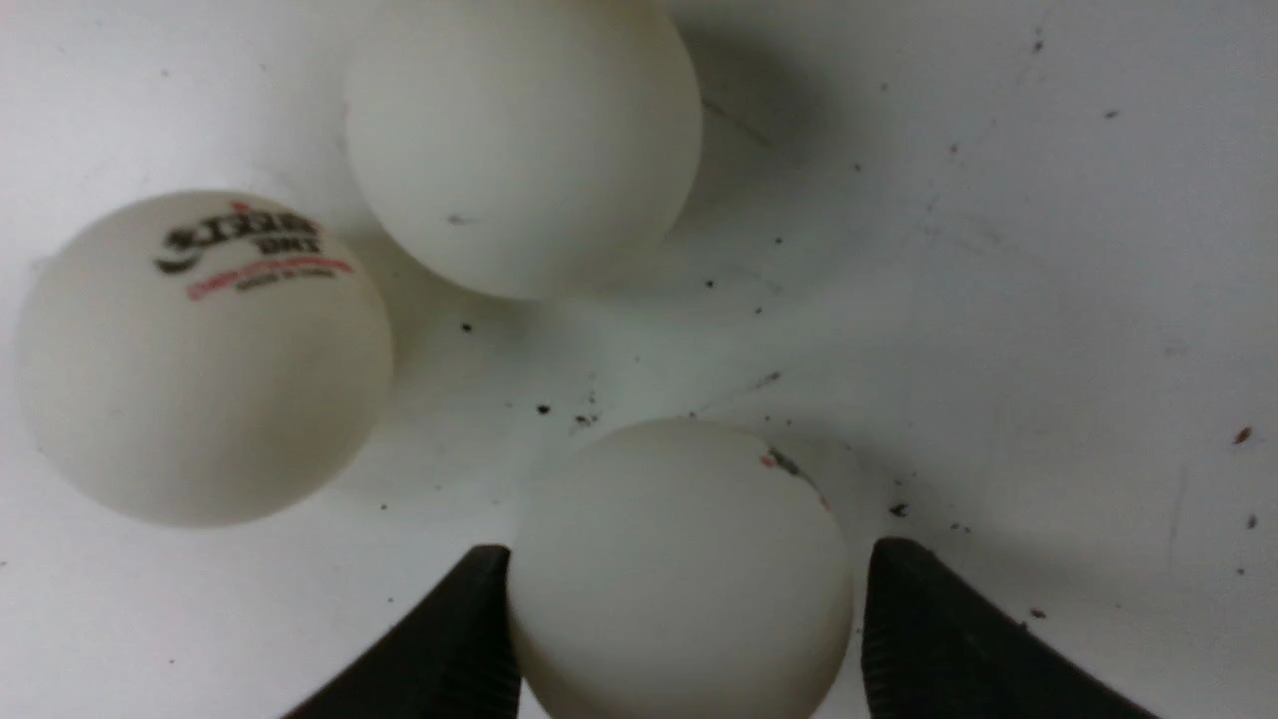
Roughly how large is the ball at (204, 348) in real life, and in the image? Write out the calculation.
Actual size ≈ 3.9 cm
Edge pixels: (204, 192), (204, 524)
Size in pixels = 524 − 192 = 332 px
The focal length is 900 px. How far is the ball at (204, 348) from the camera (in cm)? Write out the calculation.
Depth = focal length × actual size / size in pixels = 900 × 3.9 / 332 = 10.6 cm
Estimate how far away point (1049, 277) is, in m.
0.130
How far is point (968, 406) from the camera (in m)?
0.131
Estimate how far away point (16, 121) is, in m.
0.136
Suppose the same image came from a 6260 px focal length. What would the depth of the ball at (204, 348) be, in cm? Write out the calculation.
Depth = focal length × actual size / size in pixels = 6260 × 3.9 / 332 = 73.5 cm
